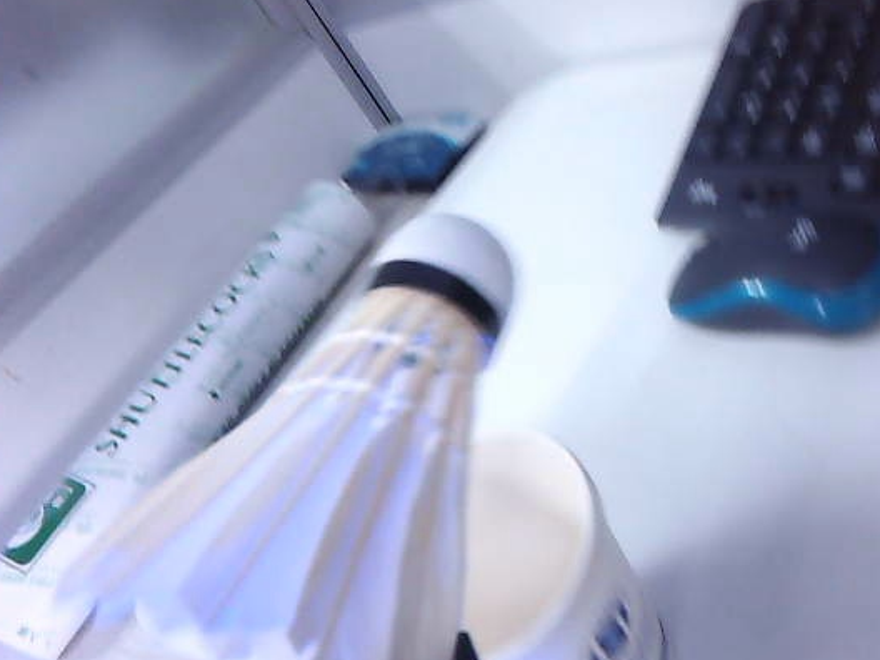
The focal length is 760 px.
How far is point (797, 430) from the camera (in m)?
0.283
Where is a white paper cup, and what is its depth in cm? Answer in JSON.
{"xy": [564, 625], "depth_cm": 17.9}
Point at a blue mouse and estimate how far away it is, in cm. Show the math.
Location: (815, 275)
Opposite edges: (787, 329), (791, 221)
Span in pixels = √((791 − 787)² + (329 − 221)²) = 108 px
Physical span ≈ 4.3 cm
Depth = focal length × physical span / span in pixels = 760 × 4.3 / 108 = 30.3 cm
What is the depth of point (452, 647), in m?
0.090
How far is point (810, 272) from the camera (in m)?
0.290
